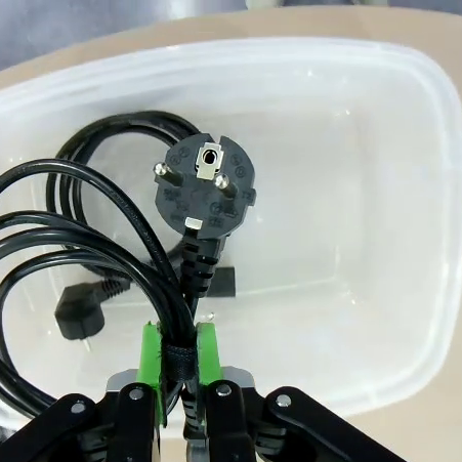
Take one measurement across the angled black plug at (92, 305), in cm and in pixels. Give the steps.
True size ≈ 4.0 cm
Edges: (89, 282), (97, 332)
Size in the image = √((97 − 89)² + (332 − 282)²) = 51 px
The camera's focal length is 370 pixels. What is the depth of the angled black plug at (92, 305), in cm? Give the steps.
Depth = focal length × true size ÷ size in the image = 370 × 4.0 ÷ 51 = 29.0 cm
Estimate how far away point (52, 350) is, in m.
0.29
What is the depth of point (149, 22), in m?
1.01
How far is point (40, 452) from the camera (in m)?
0.08
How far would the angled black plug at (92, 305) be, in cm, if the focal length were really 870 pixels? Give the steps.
Depth = focal length × true size ÷ size in the image = 870 × 4.0 ÷ 51 = 68.2 cm
